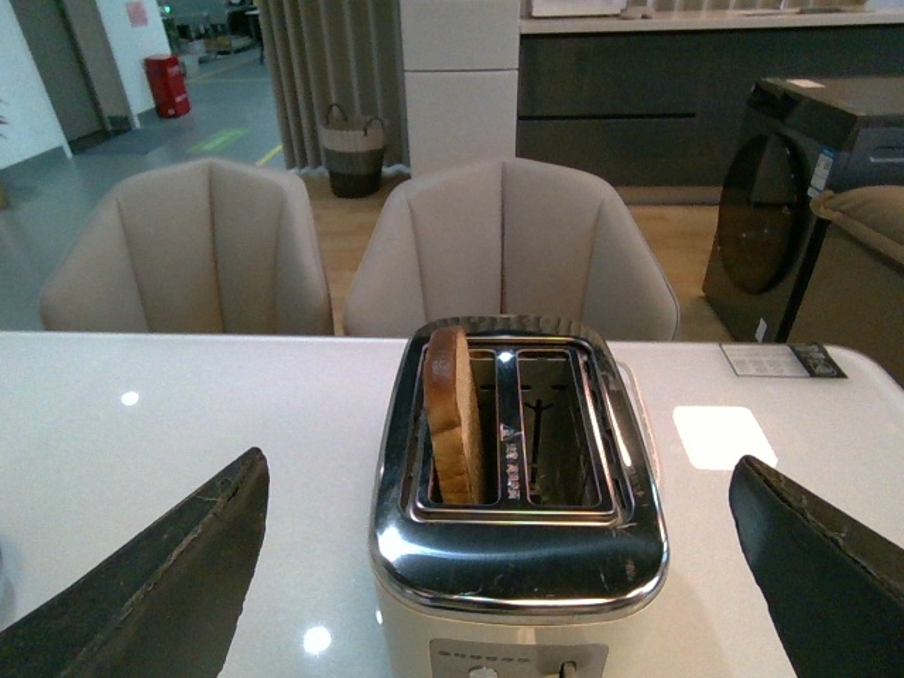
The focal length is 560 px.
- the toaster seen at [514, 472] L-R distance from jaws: Right 2.6 centimeters
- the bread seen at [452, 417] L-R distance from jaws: Left 0.8 centimeters
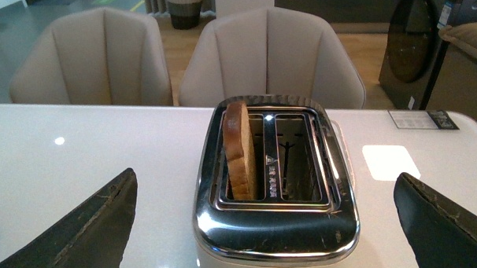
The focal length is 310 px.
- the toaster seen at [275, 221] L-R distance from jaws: Right 2.3 centimeters
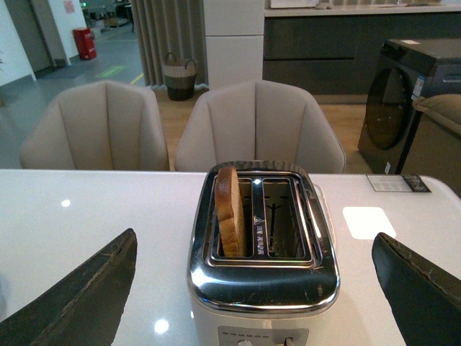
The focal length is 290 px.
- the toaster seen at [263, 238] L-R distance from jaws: Right 2.8 centimeters
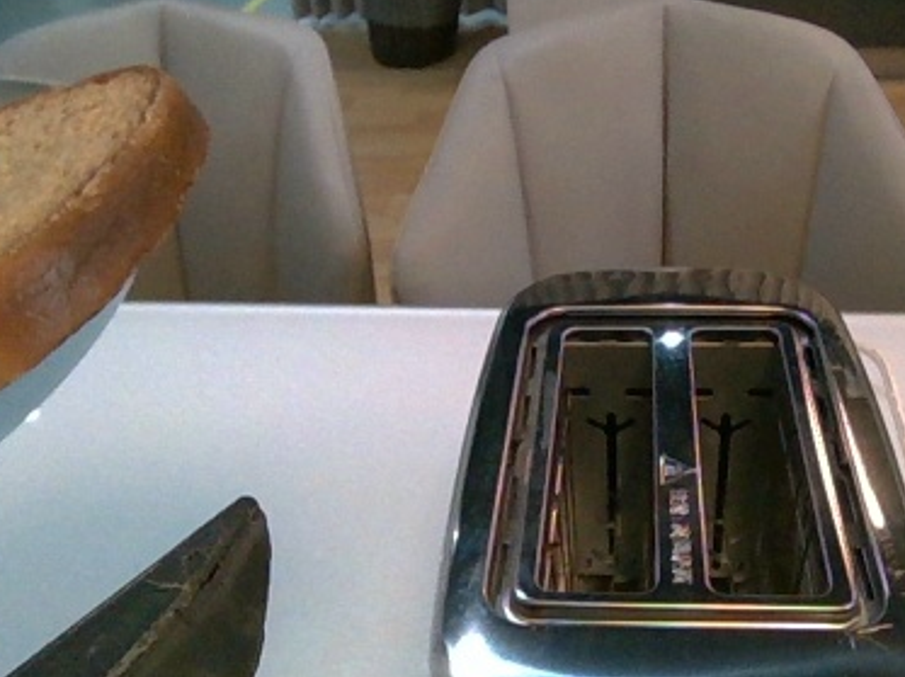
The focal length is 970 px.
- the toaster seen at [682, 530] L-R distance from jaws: Right 2.3 centimeters
